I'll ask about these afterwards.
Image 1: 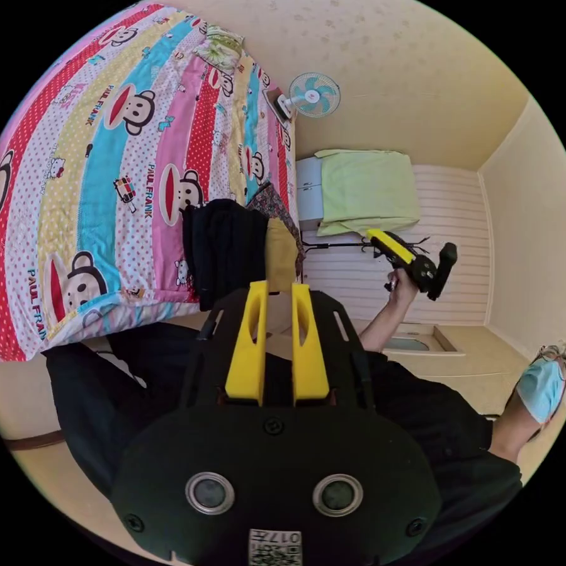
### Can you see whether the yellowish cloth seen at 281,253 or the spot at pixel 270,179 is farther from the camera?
the spot at pixel 270,179

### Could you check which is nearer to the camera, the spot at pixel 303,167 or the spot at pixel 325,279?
the spot at pixel 303,167

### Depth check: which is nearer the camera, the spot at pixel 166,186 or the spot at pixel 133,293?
the spot at pixel 133,293

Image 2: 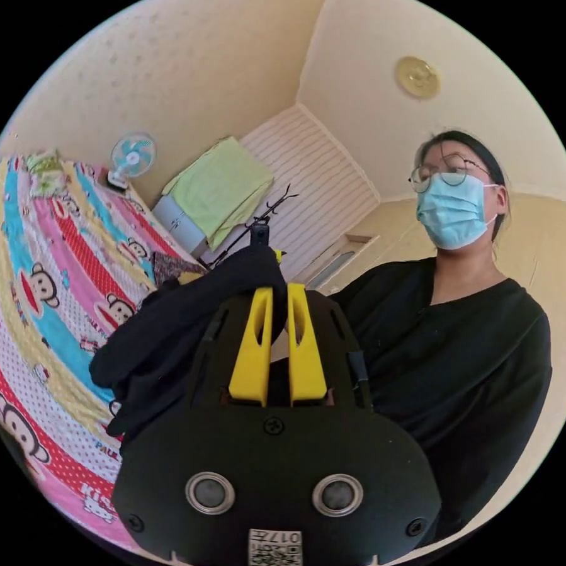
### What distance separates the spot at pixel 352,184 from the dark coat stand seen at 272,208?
around 127cm

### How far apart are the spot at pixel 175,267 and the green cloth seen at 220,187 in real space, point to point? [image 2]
around 132cm

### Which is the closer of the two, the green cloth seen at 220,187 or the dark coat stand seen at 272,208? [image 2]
the green cloth

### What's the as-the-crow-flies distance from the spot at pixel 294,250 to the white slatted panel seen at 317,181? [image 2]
around 104cm

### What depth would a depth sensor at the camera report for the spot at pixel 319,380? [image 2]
around 6cm

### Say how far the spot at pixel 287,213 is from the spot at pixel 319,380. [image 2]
around 242cm

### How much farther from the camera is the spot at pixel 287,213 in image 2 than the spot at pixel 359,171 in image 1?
67cm

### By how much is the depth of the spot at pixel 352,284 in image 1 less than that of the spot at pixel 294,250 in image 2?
33cm

